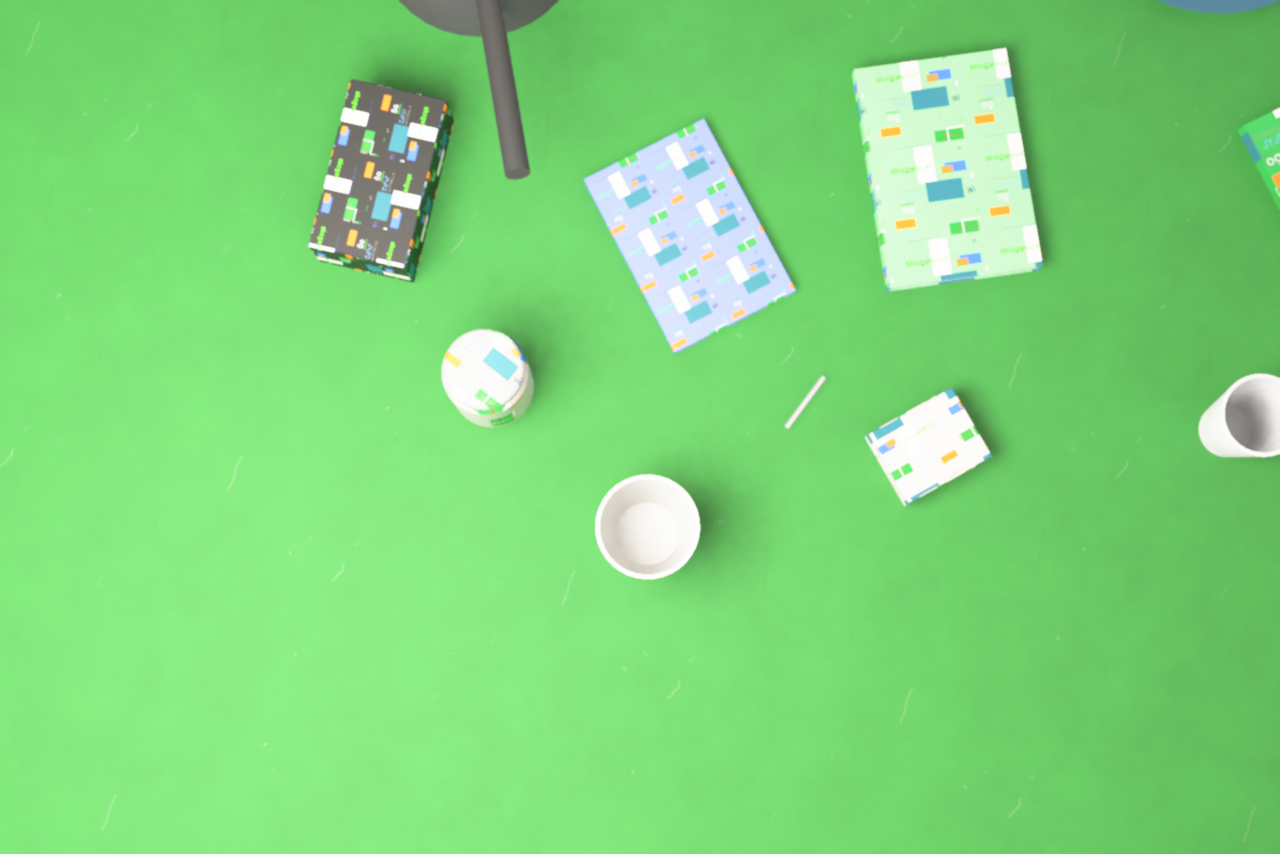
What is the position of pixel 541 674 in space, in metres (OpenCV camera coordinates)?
(-0.088, 0.220, 1.770)

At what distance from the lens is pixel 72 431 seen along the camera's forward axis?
1.797 meters

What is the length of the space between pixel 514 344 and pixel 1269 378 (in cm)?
64.3

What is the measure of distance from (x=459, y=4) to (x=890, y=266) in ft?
1.471

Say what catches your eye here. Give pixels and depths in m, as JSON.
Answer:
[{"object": "box", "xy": [928, 446], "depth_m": 1.766}]

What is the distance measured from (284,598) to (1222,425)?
0.831m

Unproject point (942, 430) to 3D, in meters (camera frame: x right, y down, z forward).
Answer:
(0.269, 0.003, 1.768)

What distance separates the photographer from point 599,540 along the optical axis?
1693 millimetres

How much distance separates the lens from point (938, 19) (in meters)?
1.843

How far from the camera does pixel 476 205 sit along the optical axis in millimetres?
1822

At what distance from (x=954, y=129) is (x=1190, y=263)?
247mm

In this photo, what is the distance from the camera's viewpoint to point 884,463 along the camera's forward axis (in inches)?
69.64

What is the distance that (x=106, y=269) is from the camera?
1.815 m

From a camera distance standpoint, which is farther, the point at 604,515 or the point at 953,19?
the point at 953,19

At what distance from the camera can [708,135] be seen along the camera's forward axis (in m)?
1.820

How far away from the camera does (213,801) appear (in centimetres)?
175.6
